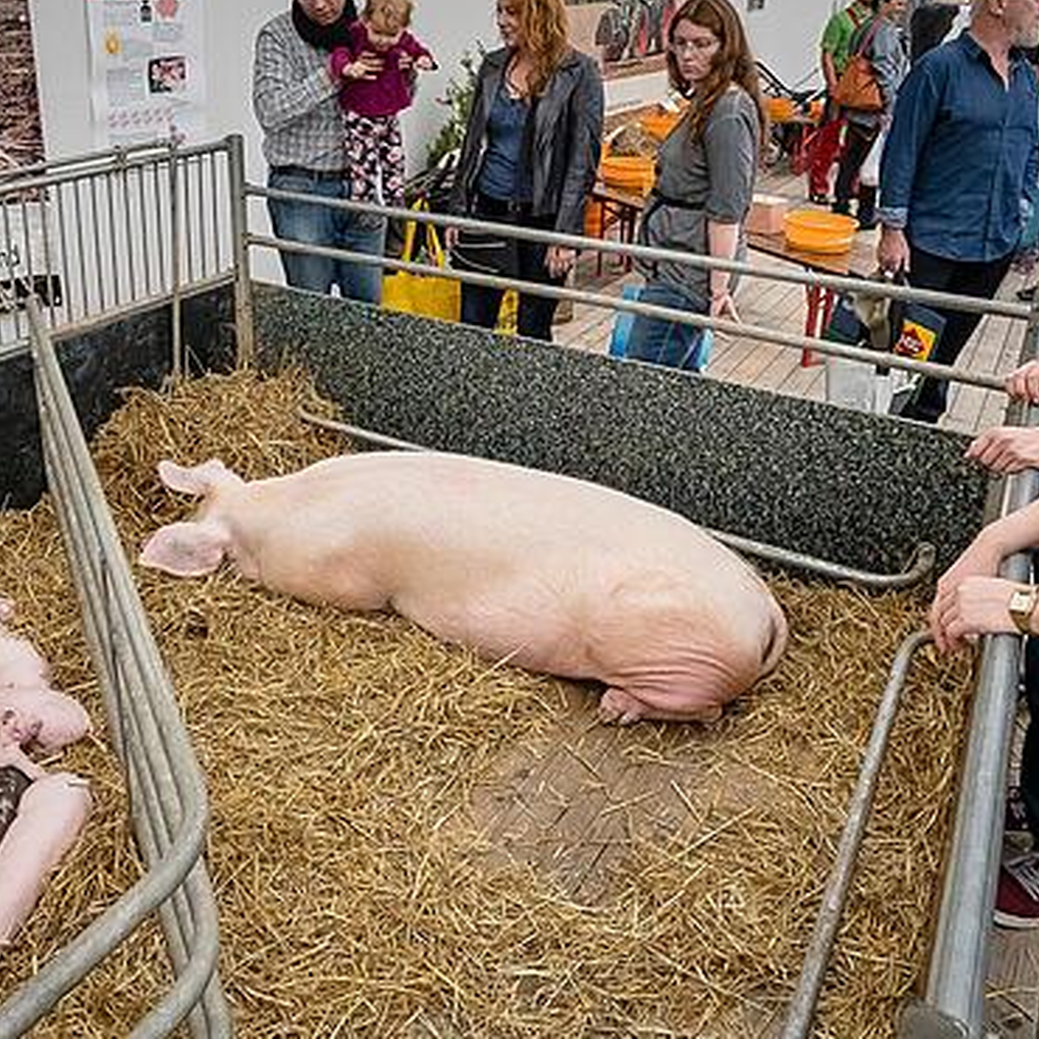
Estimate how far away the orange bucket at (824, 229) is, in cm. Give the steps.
Endpoints: (783, 226), (856, 234)
Actual size ~ 33.0 cm
Size in the image = sqrt((856 - 783)**2 + (234 - 226)**2) = 73 px
Focal length ~ 1150 px
Depth = focal length * actual size / size in the image = 1150 * 33.0 / 73 = 519.9 cm
